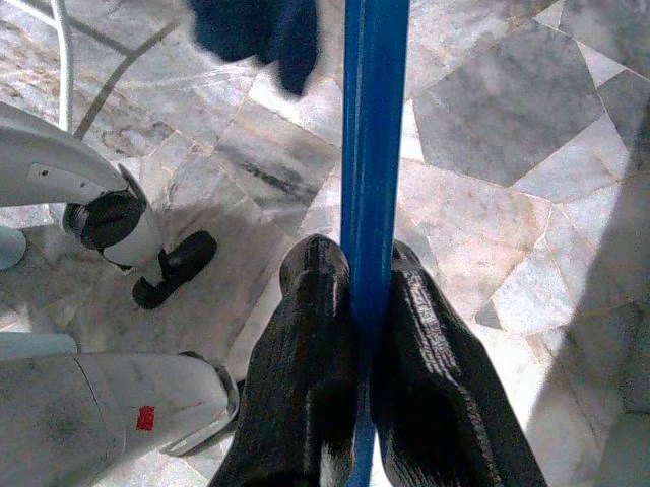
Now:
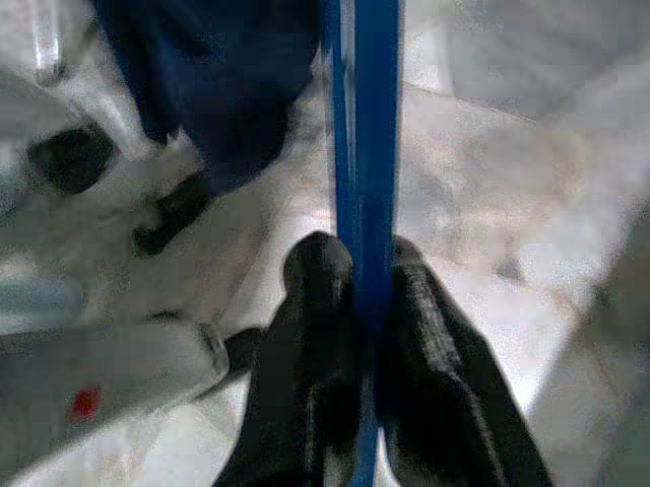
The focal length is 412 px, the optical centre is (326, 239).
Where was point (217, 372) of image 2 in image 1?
[228, 408]
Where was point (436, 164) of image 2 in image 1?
[413, 221]
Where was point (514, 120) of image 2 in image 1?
[480, 183]
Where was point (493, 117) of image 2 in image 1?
[462, 181]
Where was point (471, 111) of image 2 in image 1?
[443, 176]
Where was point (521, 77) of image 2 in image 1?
[484, 147]
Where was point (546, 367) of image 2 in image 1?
[528, 408]
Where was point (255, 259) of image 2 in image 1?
[251, 311]
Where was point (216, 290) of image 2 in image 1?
[213, 342]
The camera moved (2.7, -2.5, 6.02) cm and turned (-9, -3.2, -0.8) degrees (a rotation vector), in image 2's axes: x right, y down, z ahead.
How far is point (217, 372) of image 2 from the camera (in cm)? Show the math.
Same point in image 1: (228, 408)
Lens distortion: small
With the camera's turn undone = (228, 408) rotated by (9, 3.2, 0.8) degrees = (254, 334)
Parallax in y = 334 − 372 = -38 px
Pixels from centre = 334 − 239 = 95 px
Depth = (focal length × move down − pixels from centre × move ahead) ÷ parallax = (412 × (-2.5) − 95 × 6.02) ÷ (-38) = (-1030 − 571.9) ÷ (-38) = -1601.9 ÷ (-38) = 42.2 cm
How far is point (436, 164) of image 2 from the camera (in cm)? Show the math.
Same point in image 1: (413, 221)
Lens distortion: small
With the camera's turn undone = (413, 221) rotated by (9, 3.2, 0.8) degrees = (440, 156)
Parallax in y = 156 − 164 = -8 px, too small to triangulate
Depth ≈ 75.7 cm
